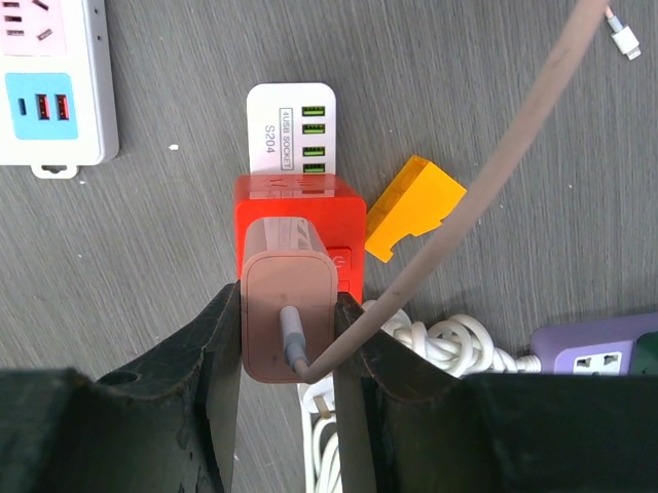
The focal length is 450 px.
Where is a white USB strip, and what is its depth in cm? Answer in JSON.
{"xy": [291, 108], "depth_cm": 24.1}
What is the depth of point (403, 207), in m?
0.262
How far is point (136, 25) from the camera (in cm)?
25.0
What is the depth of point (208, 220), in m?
0.290
